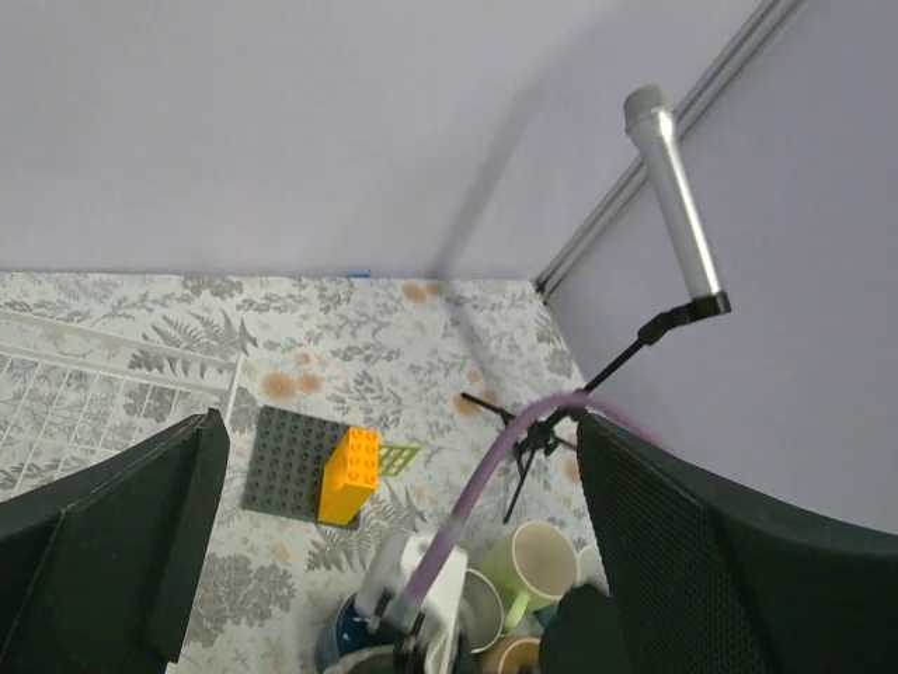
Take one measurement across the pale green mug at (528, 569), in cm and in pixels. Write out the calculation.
Real span ≈ 9.4 cm
Edges: (498, 590), (571, 542)
Span in the image = sqrt((571 - 498)^2 + (590 - 542)^2) = 87 px
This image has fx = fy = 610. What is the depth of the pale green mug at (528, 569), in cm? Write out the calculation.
Depth = focal length * real span / span in the image = 610 * 9.4 / 87 = 65.9 cm
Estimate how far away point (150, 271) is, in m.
0.769
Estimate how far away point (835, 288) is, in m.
0.720
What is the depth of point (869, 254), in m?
0.689
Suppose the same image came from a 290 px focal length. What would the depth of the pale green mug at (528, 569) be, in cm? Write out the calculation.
Depth = focal length * real span / span in the image = 290 * 9.4 / 87 = 31.3 cm
